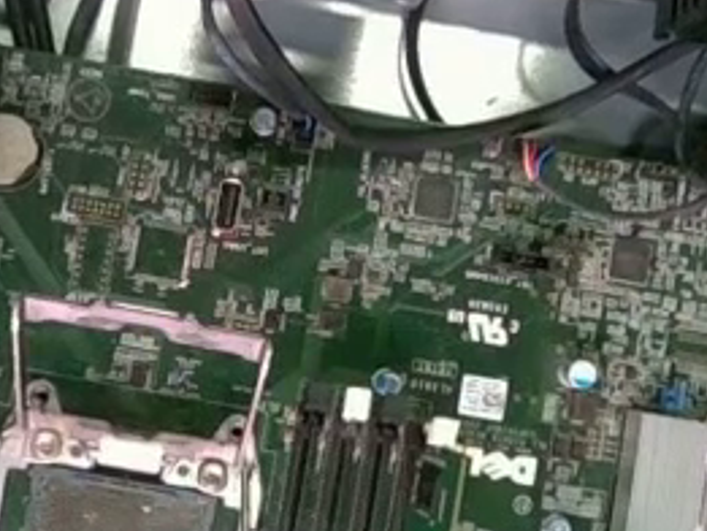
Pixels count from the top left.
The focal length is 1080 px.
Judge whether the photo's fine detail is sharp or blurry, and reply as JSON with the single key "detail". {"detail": "blurry"}
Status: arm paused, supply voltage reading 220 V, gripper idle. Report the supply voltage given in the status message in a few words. 220 V
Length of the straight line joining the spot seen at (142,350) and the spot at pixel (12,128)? The distance is about 7.2 cm.
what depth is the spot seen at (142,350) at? I'd estimate 29.7 cm.
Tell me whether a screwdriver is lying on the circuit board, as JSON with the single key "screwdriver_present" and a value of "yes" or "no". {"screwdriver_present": "no"}
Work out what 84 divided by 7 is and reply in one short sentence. 84 divided by 7 is 12.
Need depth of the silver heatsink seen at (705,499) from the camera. I'd say 30.8 cm.
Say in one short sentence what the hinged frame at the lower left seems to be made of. The frame seems to be made of shiny metal.
